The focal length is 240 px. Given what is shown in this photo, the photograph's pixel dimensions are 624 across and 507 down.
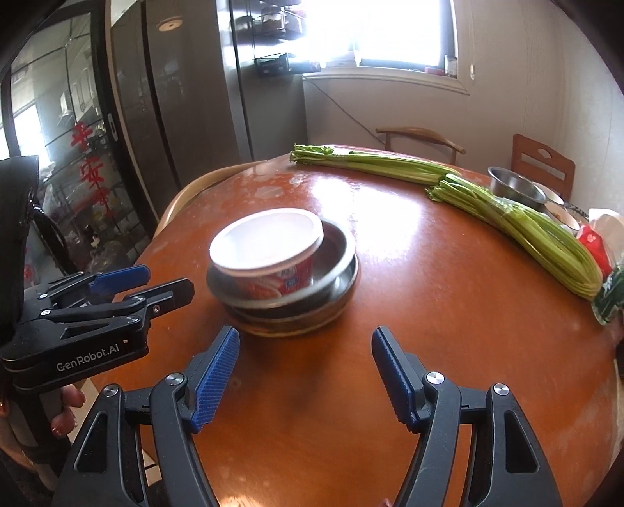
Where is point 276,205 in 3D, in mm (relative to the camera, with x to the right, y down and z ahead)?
(-57, -113, 434)

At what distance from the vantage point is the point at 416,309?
0.818ft

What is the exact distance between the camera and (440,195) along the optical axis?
1.353ft

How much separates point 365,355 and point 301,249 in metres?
0.119

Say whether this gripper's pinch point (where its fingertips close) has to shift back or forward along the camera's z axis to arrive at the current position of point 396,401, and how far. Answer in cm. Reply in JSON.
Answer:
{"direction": "back", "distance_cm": 5.1}

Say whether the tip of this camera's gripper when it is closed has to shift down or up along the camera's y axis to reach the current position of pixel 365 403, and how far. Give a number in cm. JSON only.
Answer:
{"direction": "down", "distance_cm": 8.3}

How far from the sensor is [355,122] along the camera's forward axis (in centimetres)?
116.5

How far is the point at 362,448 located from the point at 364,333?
4.56 inches

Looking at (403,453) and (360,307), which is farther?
(360,307)

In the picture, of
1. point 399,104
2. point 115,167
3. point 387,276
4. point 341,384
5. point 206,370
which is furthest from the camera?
point 115,167

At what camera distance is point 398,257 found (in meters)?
0.310

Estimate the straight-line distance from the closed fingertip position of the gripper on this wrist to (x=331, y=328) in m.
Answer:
0.119

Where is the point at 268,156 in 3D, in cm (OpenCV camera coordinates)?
(-18.0, -50.8, 102.2)

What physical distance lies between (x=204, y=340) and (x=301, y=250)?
15.1 cm

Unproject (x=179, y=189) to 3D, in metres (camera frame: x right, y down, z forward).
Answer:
(-0.702, -0.421, 1.137)

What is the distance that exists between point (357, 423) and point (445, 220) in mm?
354

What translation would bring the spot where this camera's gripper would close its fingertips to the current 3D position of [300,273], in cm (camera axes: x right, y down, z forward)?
(-0.7, -3.0, 6.7)

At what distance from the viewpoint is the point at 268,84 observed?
831 mm

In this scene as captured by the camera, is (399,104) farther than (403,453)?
Yes

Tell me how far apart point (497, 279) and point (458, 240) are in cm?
9.3

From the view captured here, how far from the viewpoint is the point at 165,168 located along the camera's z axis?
106.6 cm

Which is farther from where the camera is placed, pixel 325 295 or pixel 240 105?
pixel 240 105

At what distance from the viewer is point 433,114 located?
95.2 centimetres

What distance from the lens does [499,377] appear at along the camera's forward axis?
17.1cm

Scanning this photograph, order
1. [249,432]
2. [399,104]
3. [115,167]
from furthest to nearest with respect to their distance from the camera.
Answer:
1. [115,167]
2. [399,104]
3. [249,432]

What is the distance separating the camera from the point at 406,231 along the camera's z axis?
352 millimetres

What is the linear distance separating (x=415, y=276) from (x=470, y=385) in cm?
15.3
